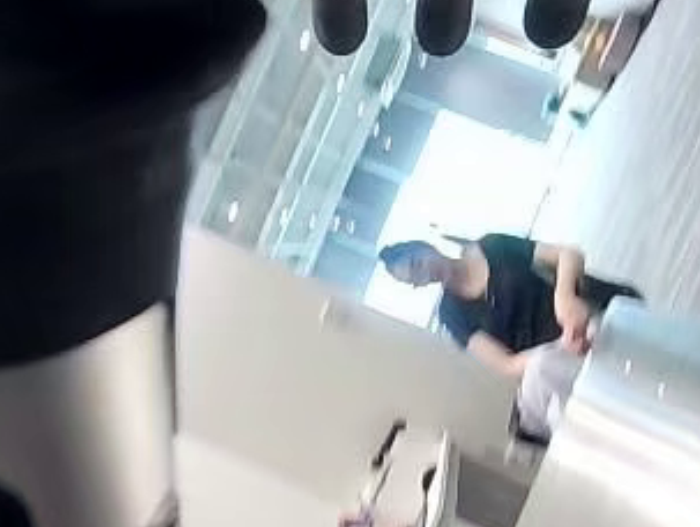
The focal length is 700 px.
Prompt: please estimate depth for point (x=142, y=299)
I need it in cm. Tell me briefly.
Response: From the viewpoint of this photo, point (x=142, y=299) is 6.7 cm away.

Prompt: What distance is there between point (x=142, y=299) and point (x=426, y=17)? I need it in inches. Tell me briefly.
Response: Going straight from point (x=142, y=299) to point (x=426, y=17) covers 5.5 in.

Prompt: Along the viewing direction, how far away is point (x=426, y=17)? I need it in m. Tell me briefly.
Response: In camera coordinates, point (x=426, y=17) has a depth of 0.182 m.

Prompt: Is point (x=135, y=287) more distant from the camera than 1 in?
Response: Yes.

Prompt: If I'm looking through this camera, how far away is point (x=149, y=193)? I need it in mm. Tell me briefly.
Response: From the viewpoint of this photo, point (x=149, y=193) is 61 mm away.

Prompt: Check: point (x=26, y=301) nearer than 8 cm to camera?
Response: Yes.

